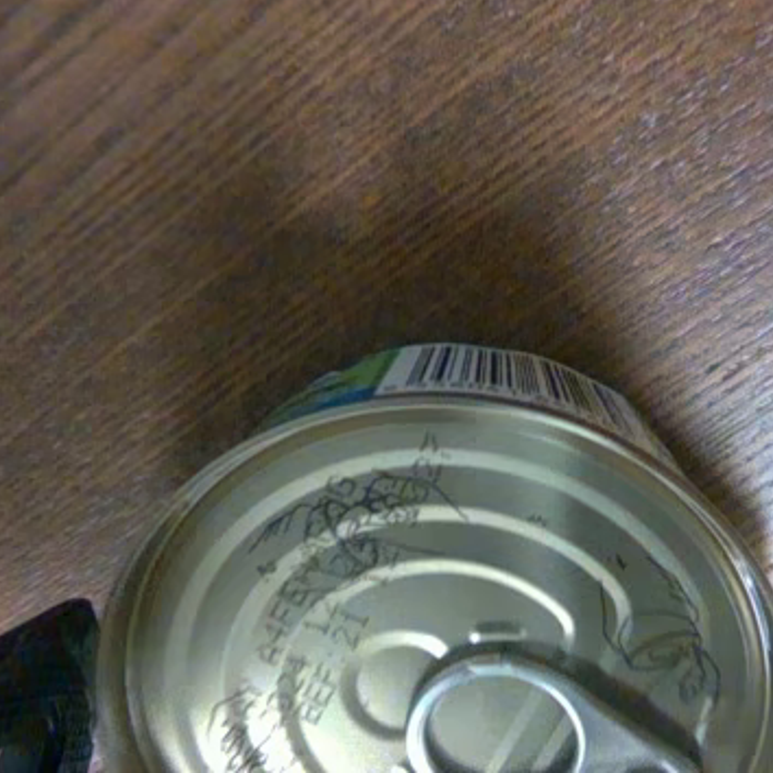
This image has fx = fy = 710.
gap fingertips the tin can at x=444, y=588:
2.5 cm
